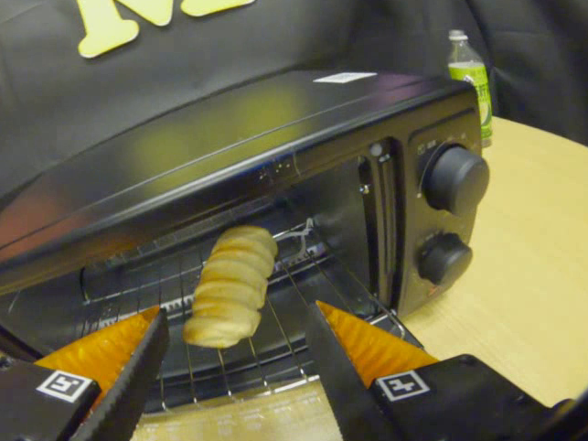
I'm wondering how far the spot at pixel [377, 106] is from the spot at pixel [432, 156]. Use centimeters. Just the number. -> 3.9
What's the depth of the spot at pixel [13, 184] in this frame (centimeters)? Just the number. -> 33.2
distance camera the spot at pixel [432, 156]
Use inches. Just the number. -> 4.9
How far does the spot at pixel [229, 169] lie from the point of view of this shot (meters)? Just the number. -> 0.096
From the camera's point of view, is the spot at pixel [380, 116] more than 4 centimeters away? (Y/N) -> Y
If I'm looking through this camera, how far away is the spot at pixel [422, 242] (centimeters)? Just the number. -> 15.6
